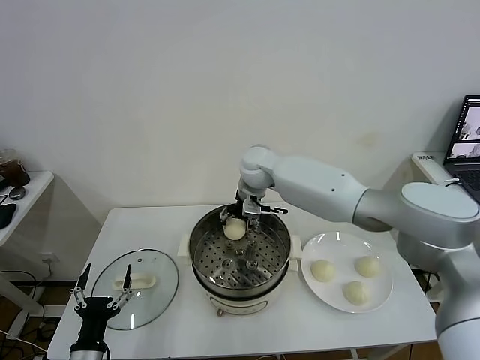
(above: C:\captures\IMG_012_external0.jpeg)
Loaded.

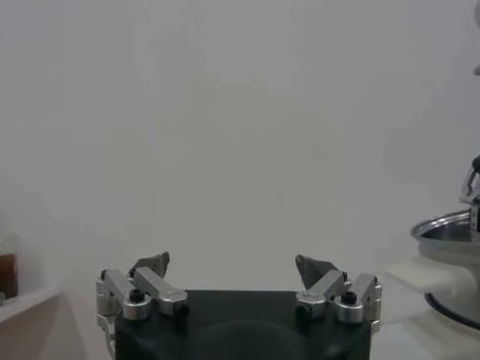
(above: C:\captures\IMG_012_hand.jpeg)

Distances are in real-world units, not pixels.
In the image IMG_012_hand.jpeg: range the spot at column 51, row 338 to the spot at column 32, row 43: 617 millimetres
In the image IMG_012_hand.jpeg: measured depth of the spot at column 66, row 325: 646 millimetres
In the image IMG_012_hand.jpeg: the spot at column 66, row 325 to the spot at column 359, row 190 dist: 660 millimetres
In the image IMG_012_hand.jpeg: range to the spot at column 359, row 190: 638 millimetres
